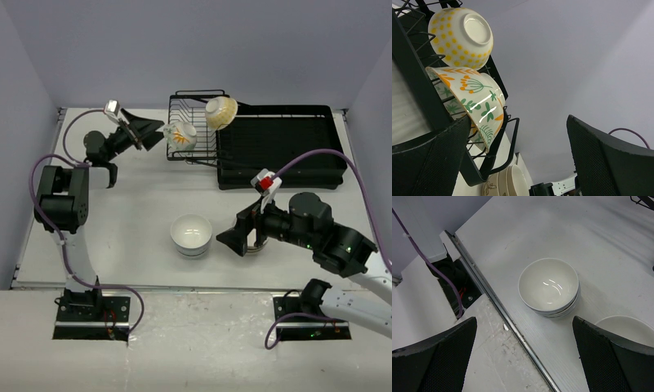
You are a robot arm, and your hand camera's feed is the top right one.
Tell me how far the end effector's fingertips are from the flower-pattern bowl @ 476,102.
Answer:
I'd put it at 4.5 cm.
